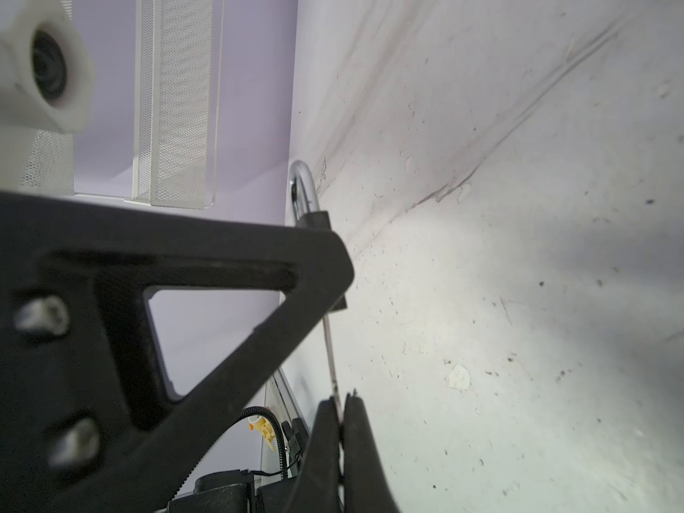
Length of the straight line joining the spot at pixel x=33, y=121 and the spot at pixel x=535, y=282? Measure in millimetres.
~185 mm
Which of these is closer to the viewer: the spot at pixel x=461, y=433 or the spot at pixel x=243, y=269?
the spot at pixel x=243, y=269
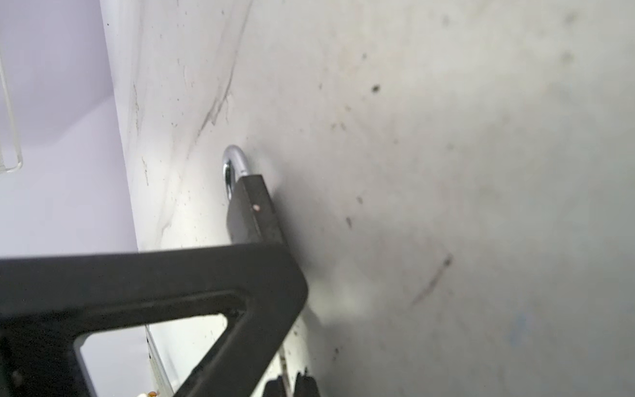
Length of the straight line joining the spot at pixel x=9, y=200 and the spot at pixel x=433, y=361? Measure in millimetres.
~553 mm
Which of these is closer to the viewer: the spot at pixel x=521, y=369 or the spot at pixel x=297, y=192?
the spot at pixel x=521, y=369
